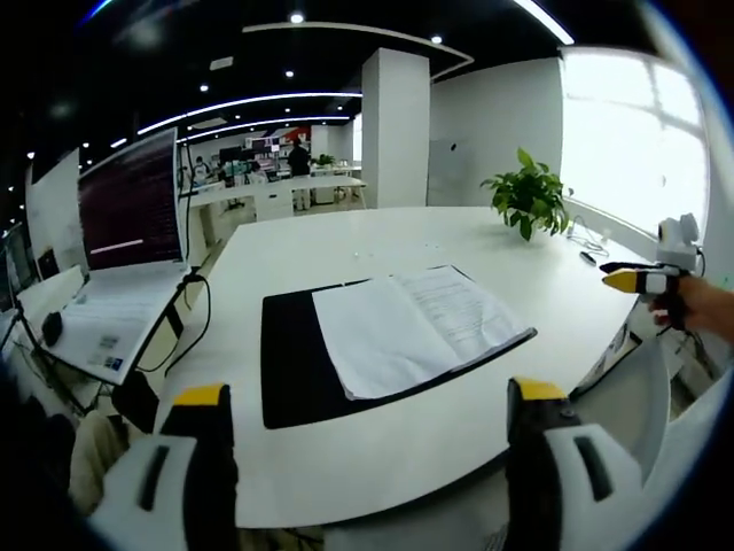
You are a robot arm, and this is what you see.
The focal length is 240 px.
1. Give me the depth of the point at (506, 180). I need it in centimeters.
Approximately 86.0 cm.
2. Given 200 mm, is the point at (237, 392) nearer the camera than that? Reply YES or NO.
NO
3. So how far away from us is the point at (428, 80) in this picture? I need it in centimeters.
The camera is 233.0 cm from the point at (428, 80).
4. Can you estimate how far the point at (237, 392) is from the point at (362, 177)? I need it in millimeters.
Somewhere around 3267 mm.
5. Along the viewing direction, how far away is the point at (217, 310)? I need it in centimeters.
That's 45.4 cm.
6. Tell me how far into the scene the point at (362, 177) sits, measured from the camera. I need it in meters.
Close to 3.166 m.
